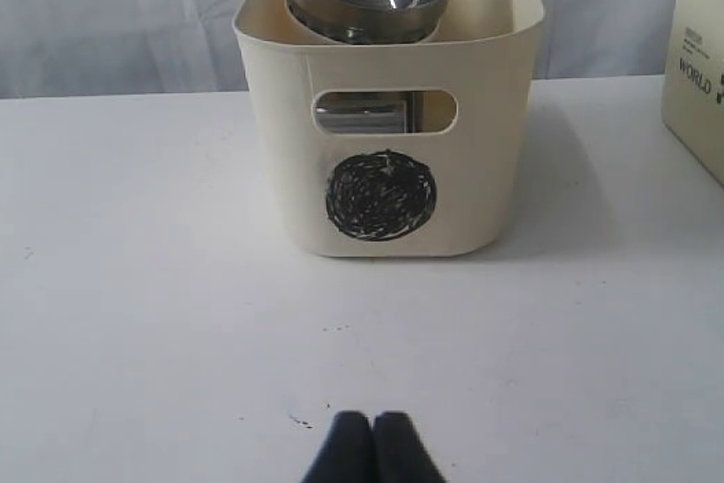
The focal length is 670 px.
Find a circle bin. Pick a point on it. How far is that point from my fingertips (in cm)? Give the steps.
Where the fingertips would meet: at (372, 461), depth ≈ 12.0 cm
Circle bin: at (375, 191), depth ≈ 40.5 cm
Forward = object depth − fingertip depth = 40.5 − 12.0 = 28.5 cm
Right of the fingertips ≈ 0.6 cm
Down from the fingertips ≈ -8.6 cm
Total distance = √(forward² + right² + down²) = √(28.5² + 0.6² + (-8.6)²) = 29.8 cm
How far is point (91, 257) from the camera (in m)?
0.46
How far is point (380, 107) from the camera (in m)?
0.39
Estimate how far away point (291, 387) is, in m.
0.35
